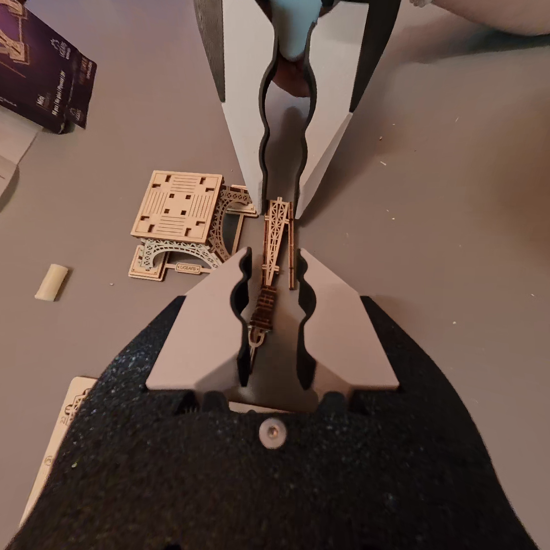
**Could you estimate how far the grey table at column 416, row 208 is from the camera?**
17.3 cm.

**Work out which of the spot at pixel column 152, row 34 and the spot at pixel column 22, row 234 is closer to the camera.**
The spot at pixel column 22, row 234.

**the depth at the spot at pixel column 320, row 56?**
11.3 cm.

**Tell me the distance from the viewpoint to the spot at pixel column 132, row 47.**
24.4 cm.

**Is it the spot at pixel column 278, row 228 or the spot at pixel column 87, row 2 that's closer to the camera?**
The spot at pixel column 278, row 228.

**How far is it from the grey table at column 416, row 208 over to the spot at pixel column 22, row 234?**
30.7 cm.

